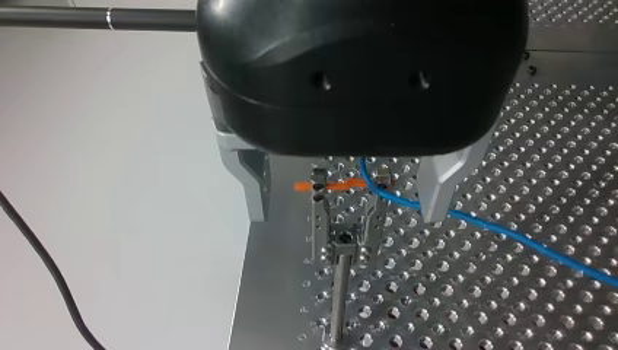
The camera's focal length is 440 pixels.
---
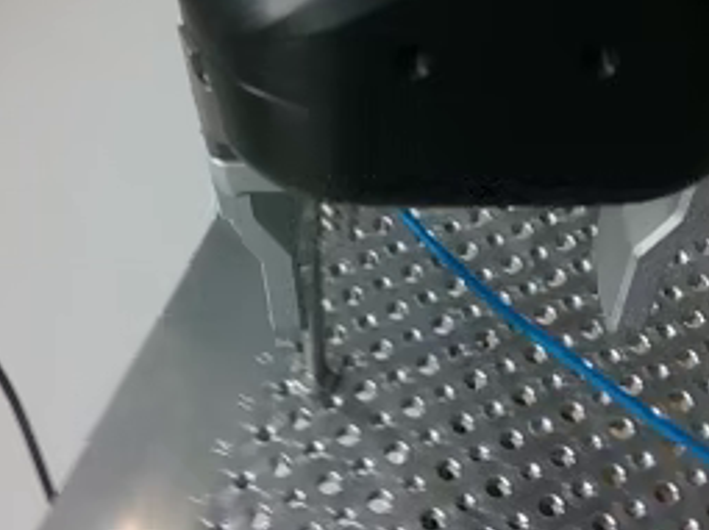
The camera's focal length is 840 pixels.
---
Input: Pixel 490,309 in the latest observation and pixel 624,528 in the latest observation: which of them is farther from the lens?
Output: pixel 490,309 in the latest observation
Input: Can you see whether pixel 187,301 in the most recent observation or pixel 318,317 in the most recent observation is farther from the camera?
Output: pixel 187,301 in the most recent observation
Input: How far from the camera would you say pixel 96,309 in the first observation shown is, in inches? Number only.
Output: 13.2
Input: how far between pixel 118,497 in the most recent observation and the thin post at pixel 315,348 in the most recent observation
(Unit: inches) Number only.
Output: 3.6
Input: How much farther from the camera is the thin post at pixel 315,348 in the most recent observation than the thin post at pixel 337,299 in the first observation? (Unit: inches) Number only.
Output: 2.5
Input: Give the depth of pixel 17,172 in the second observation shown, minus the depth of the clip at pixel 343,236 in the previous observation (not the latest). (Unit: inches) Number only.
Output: 8.2
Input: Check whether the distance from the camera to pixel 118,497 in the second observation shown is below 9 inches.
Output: No.
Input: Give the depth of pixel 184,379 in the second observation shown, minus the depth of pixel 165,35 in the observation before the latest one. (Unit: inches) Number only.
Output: -10.6
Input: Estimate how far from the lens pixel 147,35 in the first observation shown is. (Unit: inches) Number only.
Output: 24.0
